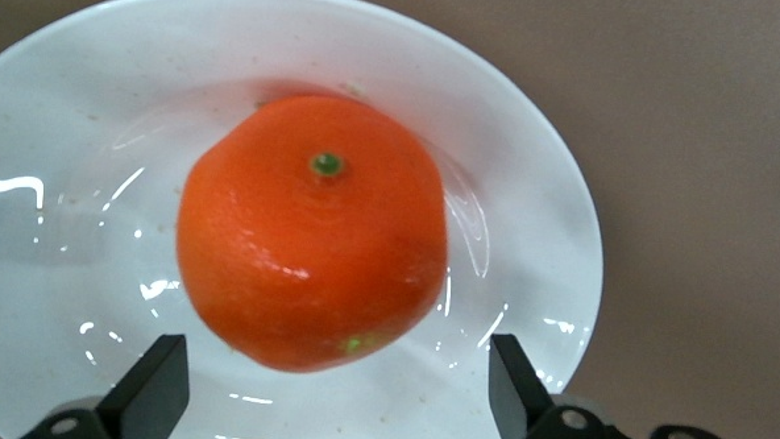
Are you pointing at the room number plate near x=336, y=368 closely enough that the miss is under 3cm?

not in this picture

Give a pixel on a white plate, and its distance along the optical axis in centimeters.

x=526, y=212, 16.3cm

